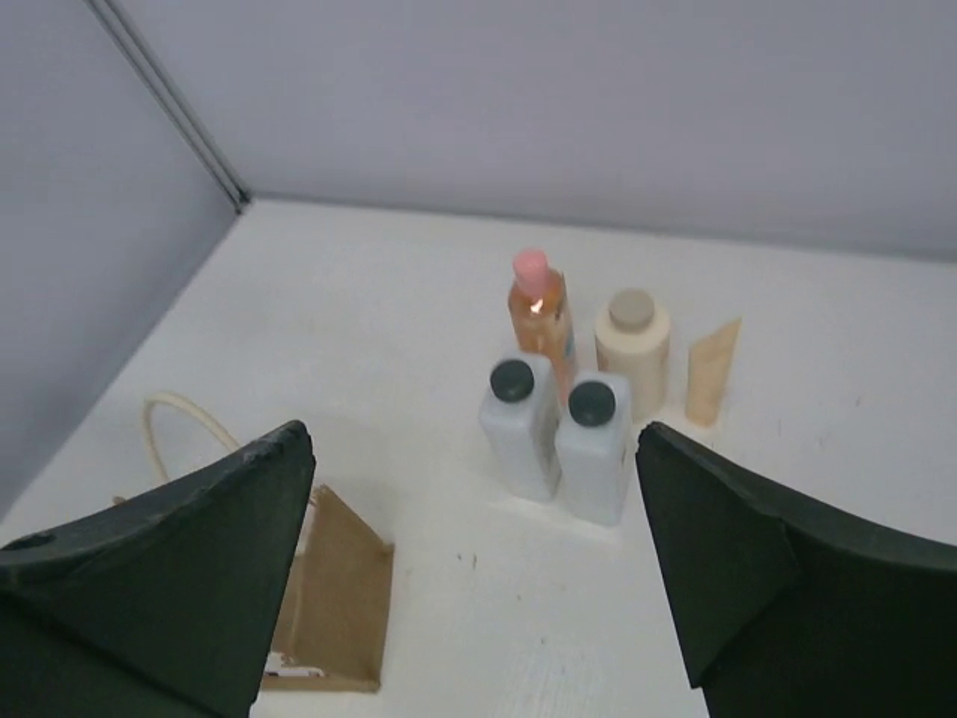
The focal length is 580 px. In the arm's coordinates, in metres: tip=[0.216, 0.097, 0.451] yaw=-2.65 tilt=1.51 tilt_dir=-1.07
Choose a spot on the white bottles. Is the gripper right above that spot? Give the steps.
White bottles: at (516, 418)
Going straight down, the gripper lands at: (590, 677)
Offset right in the picture ≈ -0.029 m
Offset up in the picture ≈ 0.163 m
Picture right, in the arm's axes = (cos(yaw), sin(yaw)) = (cos(-2.65), sin(-2.65)) = (-0.882, -0.472)
Picture up, in the arm's axes = (-sin(yaw), cos(yaw)) = (0.472, -0.882)
Move = offset right × picture right + offset up × picture up = -0.029 × (-0.882, -0.472) + 0.163 × (0.472, -0.882) = (0.103, -0.130) m
Goal = tip + move = (0.216, 0.097) + (0.103, -0.130) = (0.319, -0.033) m
Length of the move = √(0.103² + (-0.130)²) = 0.166 m
Lined up (within 0.02 m)? 0.166 ≥ 0.02, so no
